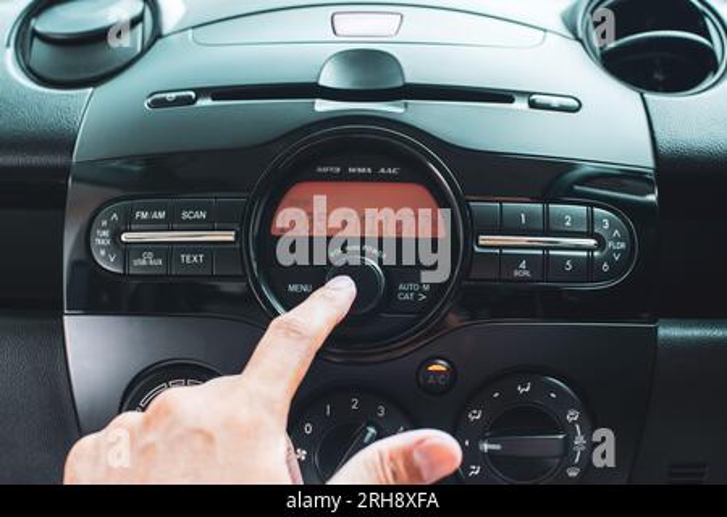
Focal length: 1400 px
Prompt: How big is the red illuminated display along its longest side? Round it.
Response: 7 centimeters

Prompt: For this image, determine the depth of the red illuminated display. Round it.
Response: 59 centimeters

